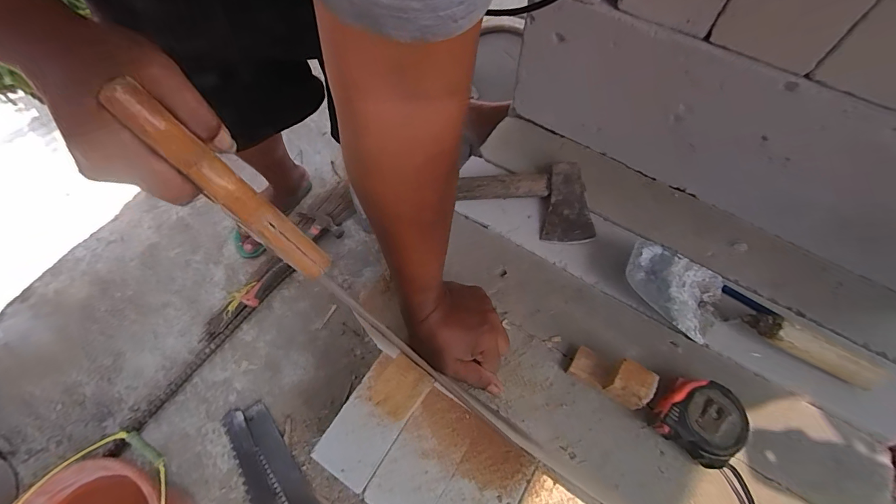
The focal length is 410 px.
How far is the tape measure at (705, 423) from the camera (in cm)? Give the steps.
Endpoints: (666, 391), (743, 448)
Actual span ≈ 10.2 cm
Span in the image = √((743 - 666)² + (448 - 391)²) = 96 px
Depth = focal length × actual span / span in the image = 410 × 10.2 / 96 = 43.6 cm
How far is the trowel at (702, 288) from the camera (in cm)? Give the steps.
Endpoints: (631, 252), (871, 388)
Actual span ≈ 32.7 cm
Span in the image = √((871 - 631)² + (388 - 252)²) = 276 px
Depth = focal length × actual span / span in the image = 410 × 32.7 / 276 = 48.6 cm
